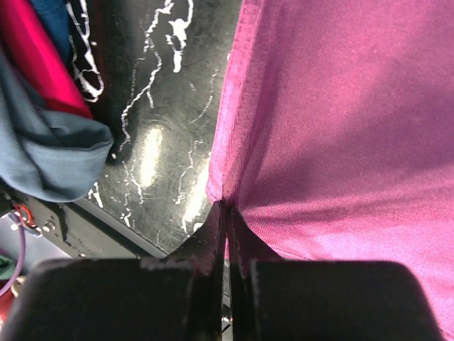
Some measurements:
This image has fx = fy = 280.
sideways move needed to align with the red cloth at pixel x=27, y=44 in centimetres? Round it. left 11 cm
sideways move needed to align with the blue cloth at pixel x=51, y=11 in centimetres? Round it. left 10 cm
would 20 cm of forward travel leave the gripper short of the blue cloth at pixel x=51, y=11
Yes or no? no
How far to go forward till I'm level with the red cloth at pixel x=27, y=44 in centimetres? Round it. 7 cm
